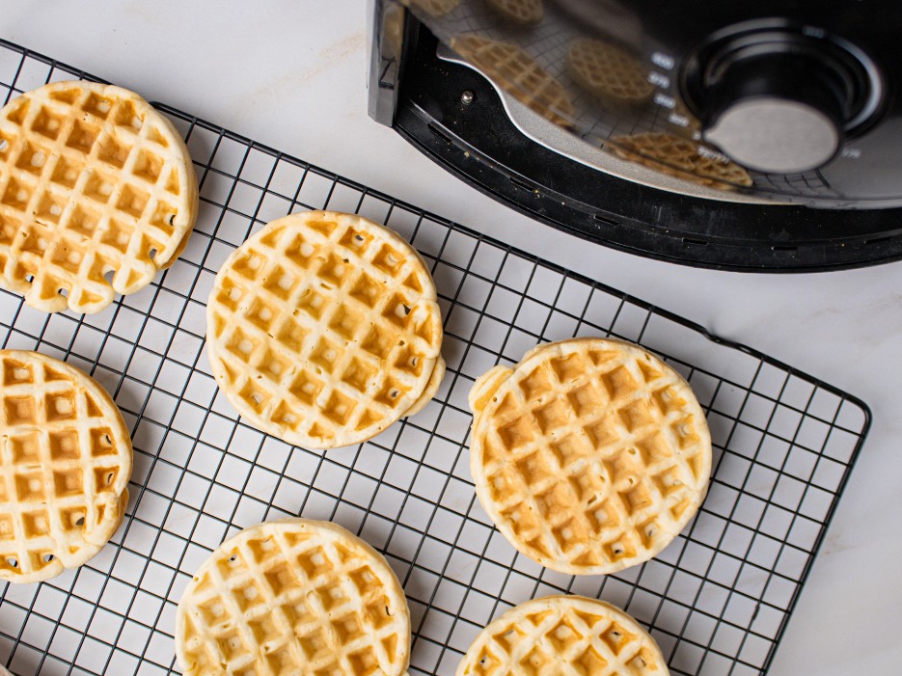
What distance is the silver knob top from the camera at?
424 mm.

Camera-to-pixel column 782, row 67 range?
420 mm.

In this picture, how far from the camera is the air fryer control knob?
416 mm.

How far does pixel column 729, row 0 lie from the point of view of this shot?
418 mm.

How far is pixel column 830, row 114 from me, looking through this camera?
417 mm.

